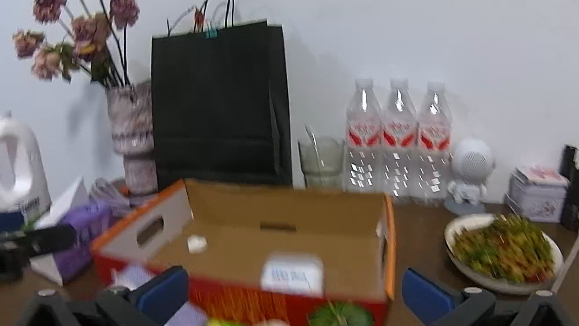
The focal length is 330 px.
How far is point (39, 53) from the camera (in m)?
0.47
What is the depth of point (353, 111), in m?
0.56
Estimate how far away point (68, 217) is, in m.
0.39
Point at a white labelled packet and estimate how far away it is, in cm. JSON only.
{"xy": [293, 273], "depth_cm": 33.1}
